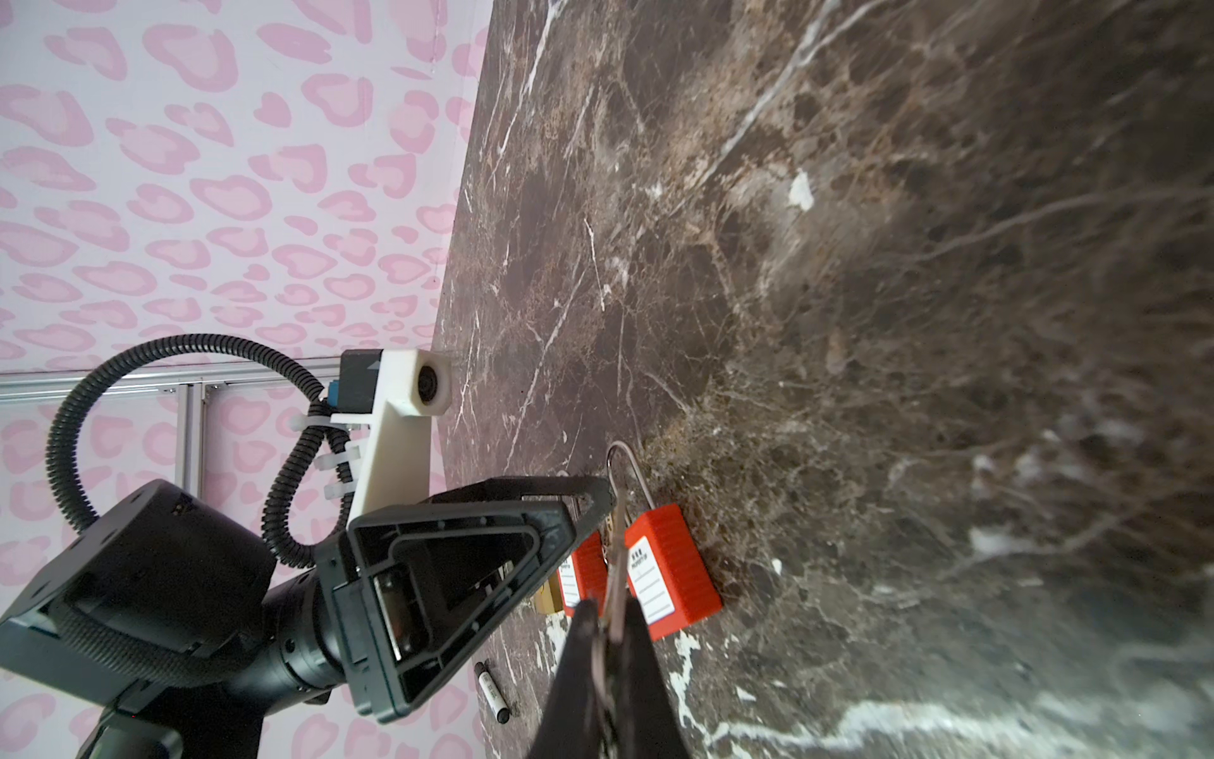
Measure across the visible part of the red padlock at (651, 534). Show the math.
True span ≈ 3.1 cm
Opposite edges: (626, 545), (684, 520)
Span in pixels = √((684 - 626)² + (545 - 520)²) = 63 px
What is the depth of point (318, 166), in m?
0.499
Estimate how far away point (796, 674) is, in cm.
15.0
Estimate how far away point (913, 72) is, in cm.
10.5
